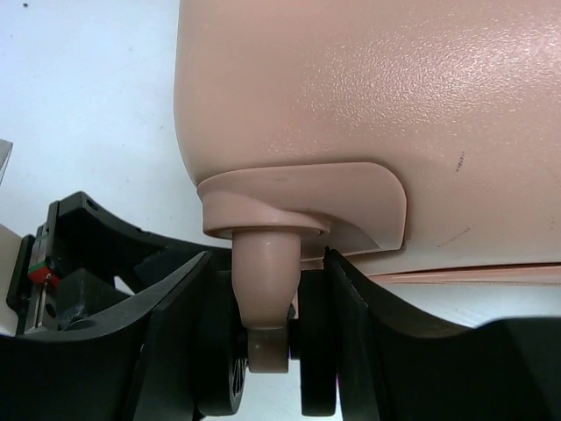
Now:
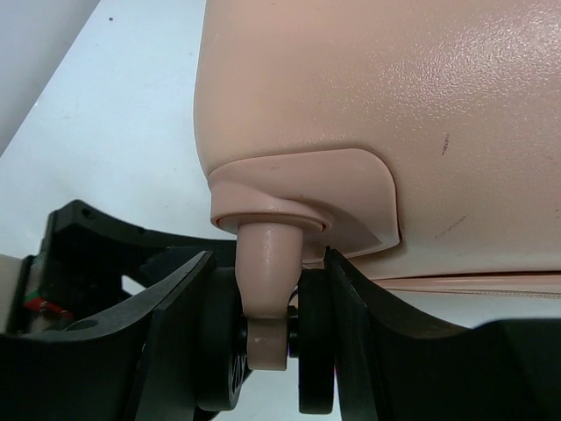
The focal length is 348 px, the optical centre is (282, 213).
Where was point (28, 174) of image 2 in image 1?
out of view
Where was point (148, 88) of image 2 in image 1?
[80, 85]
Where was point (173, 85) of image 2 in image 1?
[110, 82]
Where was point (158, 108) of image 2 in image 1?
[95, 108]
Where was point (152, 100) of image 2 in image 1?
[86, 99]
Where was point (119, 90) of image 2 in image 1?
[43, 88]
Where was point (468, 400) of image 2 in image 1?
on the gripper
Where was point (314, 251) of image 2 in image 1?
moved
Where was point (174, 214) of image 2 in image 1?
hidden
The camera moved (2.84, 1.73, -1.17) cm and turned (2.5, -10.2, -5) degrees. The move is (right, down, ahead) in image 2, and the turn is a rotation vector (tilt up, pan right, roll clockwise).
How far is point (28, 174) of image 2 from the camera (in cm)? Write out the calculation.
Same point in image 1: out of view, so can't triangulate
Depth by eye ~ 51.0 cm
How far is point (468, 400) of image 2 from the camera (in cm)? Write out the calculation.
Same point in image 1: it moves with the camera, so can't triangulate
Depth by eye ~ 2.9 cm
